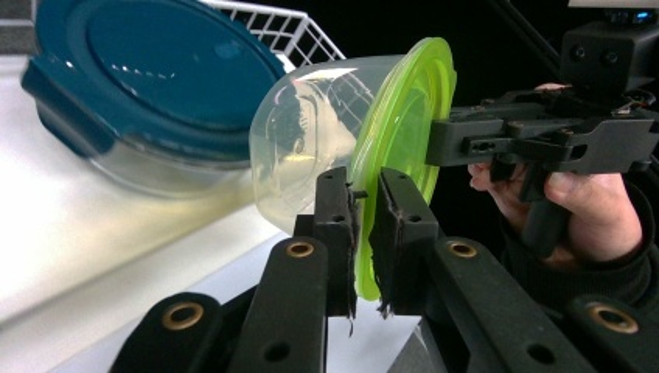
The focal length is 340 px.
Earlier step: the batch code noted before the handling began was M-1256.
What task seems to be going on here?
Two grippers seem to be handling a clear plastic container and its lid, perhaps to open, close or move it.
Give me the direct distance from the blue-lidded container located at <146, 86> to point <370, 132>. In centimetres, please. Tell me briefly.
Straight-line distance, the blue-lidded container located at <146, 86> to point <370, 132>: 12.7 cm.
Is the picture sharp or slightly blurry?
Slightly soft and grainy.
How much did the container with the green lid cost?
The photo can't show what it cost, so I can't tell.
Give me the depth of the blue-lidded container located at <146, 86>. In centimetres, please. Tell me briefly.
In camera coordinates, the blue-lidded container located at <146, 86> has a depth of 17.1 cm.
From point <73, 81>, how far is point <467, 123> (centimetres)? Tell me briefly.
Between point <73, 81> and point <467, 123>, the distance is 18.4 cm.
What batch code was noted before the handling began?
The batch code noted was M-1256.
